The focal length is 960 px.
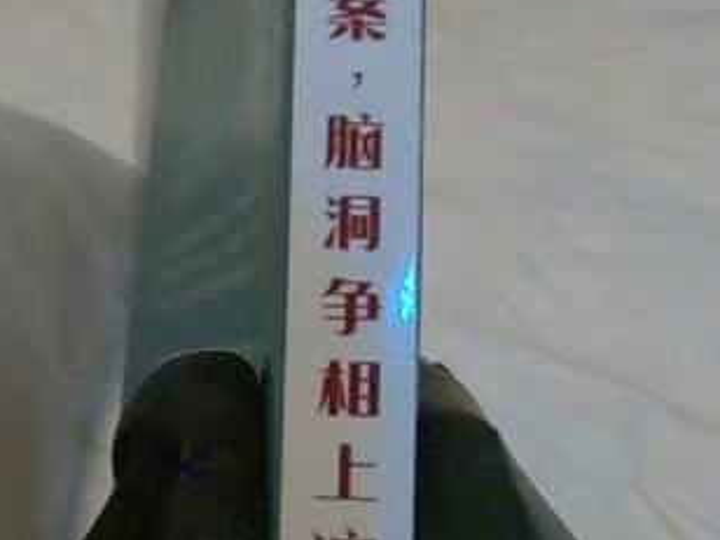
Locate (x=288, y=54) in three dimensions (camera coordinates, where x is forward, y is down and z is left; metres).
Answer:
(0.075, -0.017, 0.006)

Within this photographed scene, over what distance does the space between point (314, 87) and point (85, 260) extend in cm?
25.7

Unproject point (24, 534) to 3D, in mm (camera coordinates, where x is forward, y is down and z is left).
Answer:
(237, 69, 87)

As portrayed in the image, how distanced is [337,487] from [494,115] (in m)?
0.498

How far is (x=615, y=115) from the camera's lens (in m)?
0.546

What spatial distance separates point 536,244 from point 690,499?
0.148 meters

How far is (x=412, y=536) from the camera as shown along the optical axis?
0.067m

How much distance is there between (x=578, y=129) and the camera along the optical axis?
0.536 m

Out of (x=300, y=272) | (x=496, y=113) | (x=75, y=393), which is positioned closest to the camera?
(x=300, y=272)

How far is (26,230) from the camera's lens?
286mm

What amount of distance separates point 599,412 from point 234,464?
0.317 meters

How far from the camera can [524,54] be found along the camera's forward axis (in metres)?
0.605

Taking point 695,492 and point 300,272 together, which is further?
point 695,492

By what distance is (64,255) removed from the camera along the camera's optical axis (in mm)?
302

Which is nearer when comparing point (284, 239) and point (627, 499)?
point (284, 239)

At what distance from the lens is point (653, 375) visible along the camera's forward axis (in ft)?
1.275

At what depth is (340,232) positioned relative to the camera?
72 mm

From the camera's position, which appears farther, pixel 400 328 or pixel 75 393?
pixel 75 393

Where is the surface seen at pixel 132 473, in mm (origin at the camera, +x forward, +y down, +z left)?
(72, 16, 18)

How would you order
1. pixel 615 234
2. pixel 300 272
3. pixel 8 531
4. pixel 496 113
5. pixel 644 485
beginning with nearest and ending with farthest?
pixel 300 272 → pixel 8 531 → pixel 644 485 → pixel 615 234 → pixel 496 113

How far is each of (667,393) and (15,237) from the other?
24.9cm

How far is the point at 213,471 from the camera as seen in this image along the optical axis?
0.072m

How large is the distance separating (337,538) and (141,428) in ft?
0.068
